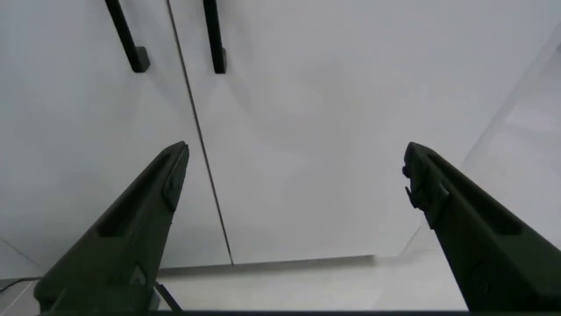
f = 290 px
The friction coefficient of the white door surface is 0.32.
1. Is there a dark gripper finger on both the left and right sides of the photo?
Yes, a dark gripper finger is visible on each side.
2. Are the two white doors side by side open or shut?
Both white doors are shut.
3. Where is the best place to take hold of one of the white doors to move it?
Take hold of its black bar handle and pull gently.
4. Is the spot at (18, 31) or the cabinet doors @ (351, 132) the nearer one? Reply in plain English.
That would be the spot at (18, 31).
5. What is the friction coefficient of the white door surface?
The friction coefficient of the white door surface is 0.32.
